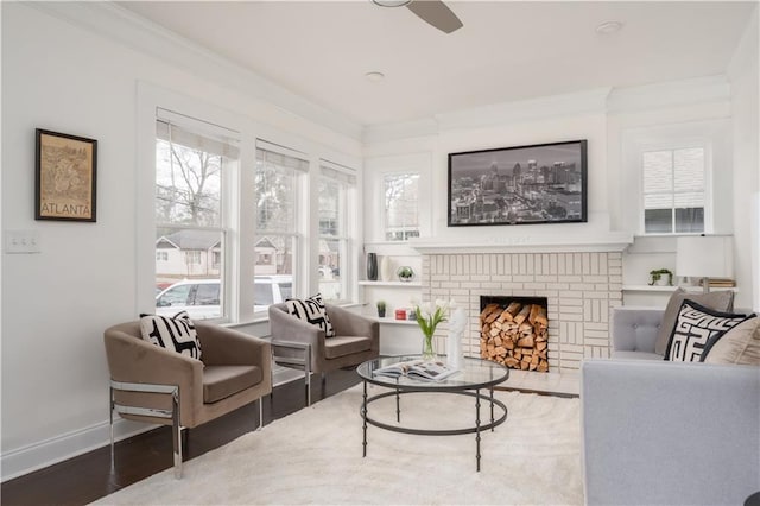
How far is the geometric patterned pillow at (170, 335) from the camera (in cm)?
292.2
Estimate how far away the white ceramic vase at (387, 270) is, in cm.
575.4
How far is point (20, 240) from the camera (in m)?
2.57
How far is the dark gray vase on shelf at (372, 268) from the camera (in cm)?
575.8
